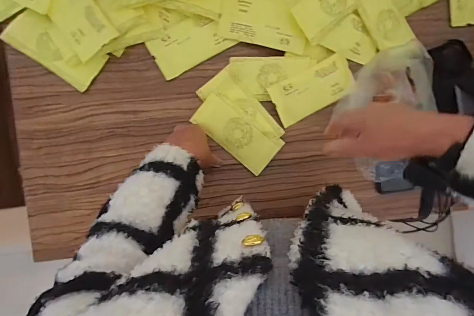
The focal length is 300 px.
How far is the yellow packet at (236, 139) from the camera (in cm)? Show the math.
Opposite edges: (204, 100), (273, 158)
True size ≈ 18.1 cm
Apparent size = √((273 − 204)² + (158 − 100)²) = 90 px
Depth = focal length × true size / apparent size = 300 × 18.1 / 90 = 60.3 cm
